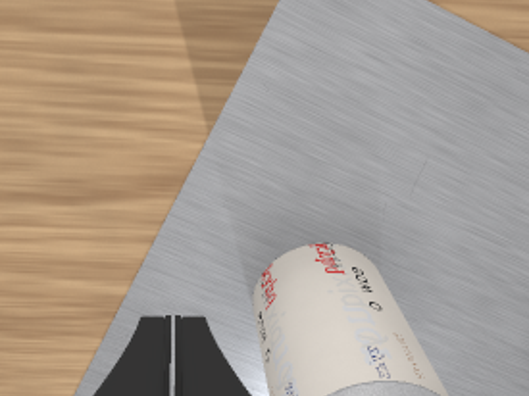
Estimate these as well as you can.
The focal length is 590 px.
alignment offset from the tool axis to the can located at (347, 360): right 6.9cm, down 7.3cm
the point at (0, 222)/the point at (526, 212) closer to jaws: the point at (0, 222)
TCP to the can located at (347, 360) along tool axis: 6.9cm
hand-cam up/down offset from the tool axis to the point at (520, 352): down 15.4cm
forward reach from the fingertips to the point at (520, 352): 15.9cm
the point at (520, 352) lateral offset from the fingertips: right 20.5cm
